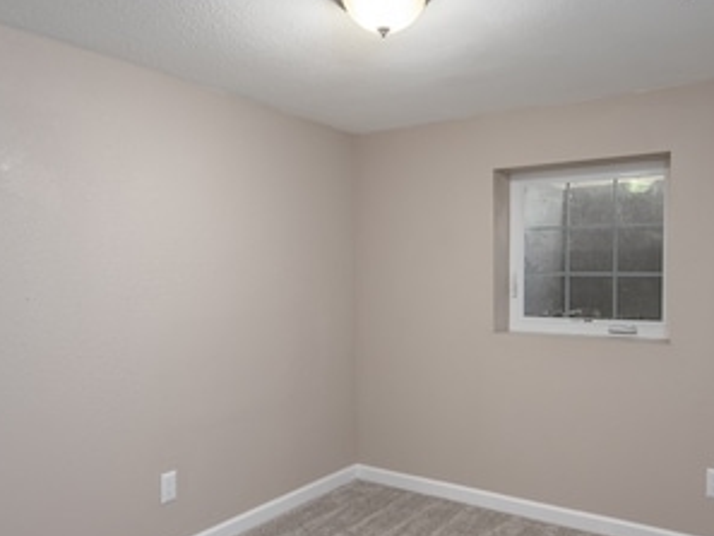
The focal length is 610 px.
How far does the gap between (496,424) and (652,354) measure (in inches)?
36.6

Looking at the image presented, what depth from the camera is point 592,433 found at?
10.1 ft

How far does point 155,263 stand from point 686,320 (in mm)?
2476

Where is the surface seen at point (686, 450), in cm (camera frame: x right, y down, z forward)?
(156, 86, 281)

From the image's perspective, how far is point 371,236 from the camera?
3887mm

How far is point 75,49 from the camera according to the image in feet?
8.24

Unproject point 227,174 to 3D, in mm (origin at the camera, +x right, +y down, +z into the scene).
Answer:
(-641, -470, 3131)

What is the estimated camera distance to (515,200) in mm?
3531

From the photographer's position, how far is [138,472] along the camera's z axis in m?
2.71

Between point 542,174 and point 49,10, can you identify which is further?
point 542,174

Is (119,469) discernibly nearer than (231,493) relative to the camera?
Yes

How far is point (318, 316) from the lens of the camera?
3684 mm

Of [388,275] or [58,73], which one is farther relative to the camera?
[388,275]

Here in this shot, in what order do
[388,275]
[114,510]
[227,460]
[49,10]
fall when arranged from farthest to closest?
[388,275], [227,460], [114,510], [49,10]

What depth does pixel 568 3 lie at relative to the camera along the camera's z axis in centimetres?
203

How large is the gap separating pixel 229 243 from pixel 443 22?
5.05 ft

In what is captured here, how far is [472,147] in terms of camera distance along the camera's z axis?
11.5 feet

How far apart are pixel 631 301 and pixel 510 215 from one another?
0.83 m

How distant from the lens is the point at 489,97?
123 inches

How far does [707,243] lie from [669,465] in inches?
42.0

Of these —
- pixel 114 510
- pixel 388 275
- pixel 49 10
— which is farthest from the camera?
pixel 388 275

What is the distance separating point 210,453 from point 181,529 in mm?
357

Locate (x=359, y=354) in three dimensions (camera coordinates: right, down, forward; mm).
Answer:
(28, 558, 3957)
